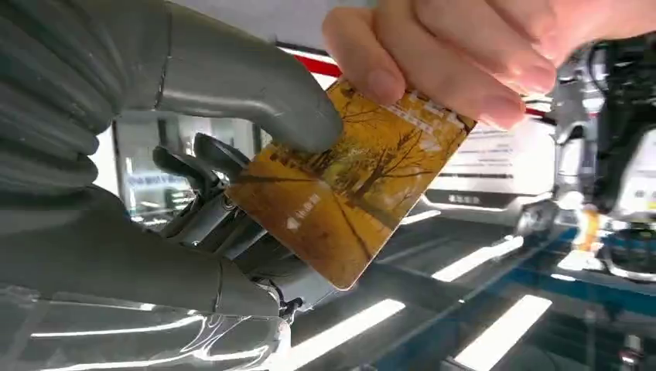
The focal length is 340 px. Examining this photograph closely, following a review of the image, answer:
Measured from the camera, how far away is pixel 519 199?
6.964 metres

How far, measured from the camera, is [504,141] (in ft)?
23.018

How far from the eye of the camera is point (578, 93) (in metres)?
1.420

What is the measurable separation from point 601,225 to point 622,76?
25.25 inches

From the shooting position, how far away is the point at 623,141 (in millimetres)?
1395

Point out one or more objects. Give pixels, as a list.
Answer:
- yellow card [349, 202]

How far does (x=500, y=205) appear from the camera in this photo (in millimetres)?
7233

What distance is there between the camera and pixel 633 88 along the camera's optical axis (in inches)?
53.78

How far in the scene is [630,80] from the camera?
1.358m

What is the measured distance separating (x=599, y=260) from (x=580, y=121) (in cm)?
64.9

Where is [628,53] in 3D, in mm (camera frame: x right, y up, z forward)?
(1240, 557, 1371)

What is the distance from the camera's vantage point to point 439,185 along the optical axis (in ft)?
26.630

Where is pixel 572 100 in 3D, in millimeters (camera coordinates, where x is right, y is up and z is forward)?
(1048, 377, 1425)
